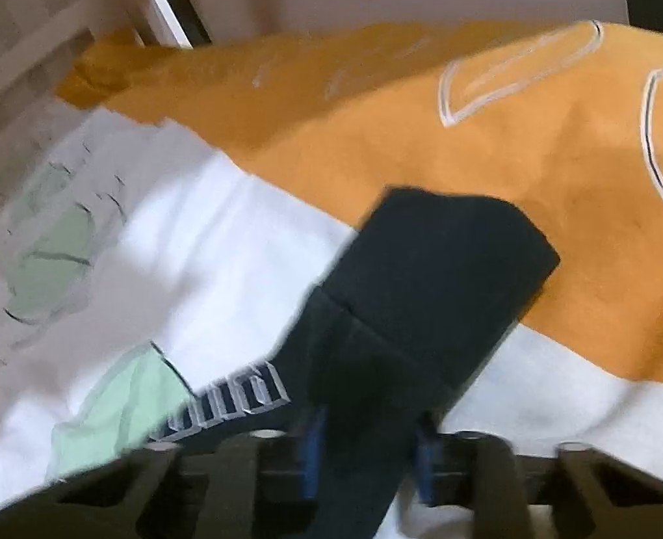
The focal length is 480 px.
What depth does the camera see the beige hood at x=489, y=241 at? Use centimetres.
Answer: Not found.
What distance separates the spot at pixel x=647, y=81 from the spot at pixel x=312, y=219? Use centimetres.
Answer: 16.9
